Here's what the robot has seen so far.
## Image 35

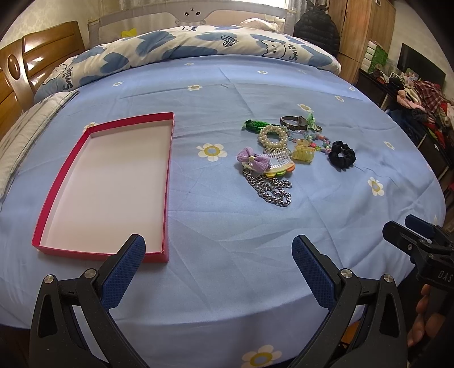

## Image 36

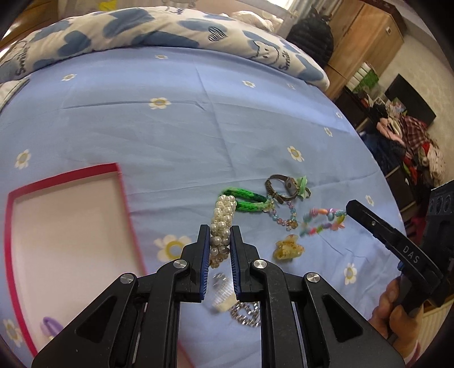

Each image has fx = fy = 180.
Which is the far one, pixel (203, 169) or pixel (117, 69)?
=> pixel (117, 69)
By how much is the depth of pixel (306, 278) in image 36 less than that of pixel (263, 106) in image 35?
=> 33.7 cm
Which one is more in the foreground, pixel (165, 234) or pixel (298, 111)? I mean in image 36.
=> pixel (165, 234)
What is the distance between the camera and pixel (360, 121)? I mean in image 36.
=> about 134.4 cm
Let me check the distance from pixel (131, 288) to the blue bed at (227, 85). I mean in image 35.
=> about 54.7 cm
